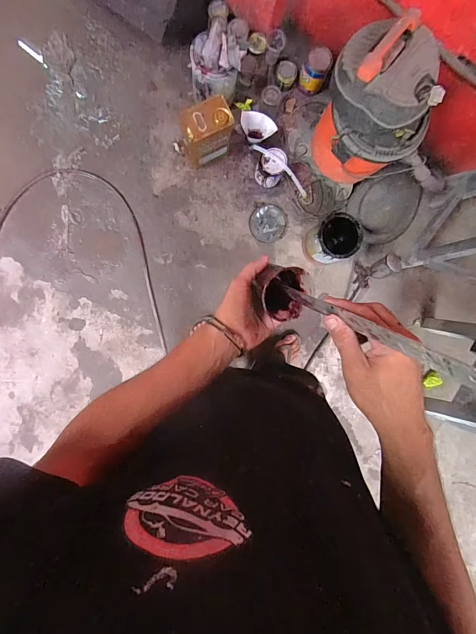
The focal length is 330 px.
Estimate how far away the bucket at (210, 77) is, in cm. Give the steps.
Edges: (211, 26), (211, 97)
Physical size ≈ 24.3 cm
Size in pixels = 97 - 26 = 71 px
Depth = focal length * physical size / size in pixels = 330 * 24.3 / 71 = 112.9 cm
